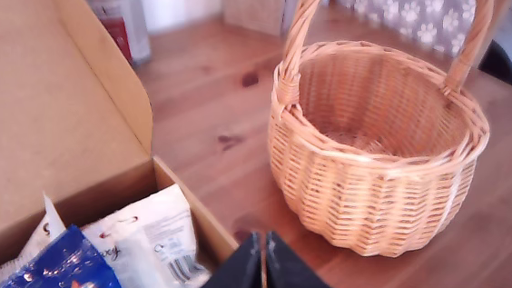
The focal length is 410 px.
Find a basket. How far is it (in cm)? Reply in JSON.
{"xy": [379, 134], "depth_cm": 49.2}
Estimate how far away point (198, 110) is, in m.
0.533
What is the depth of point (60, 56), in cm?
40.7
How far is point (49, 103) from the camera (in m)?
0.382
